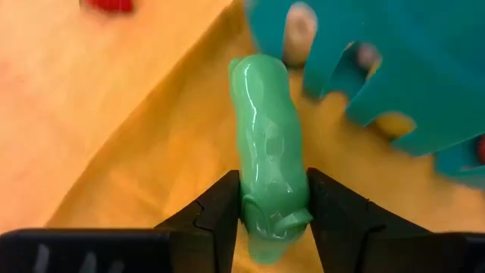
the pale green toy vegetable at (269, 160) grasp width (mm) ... 24
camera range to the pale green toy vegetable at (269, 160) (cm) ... 9.2
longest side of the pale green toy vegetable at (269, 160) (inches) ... 3.5
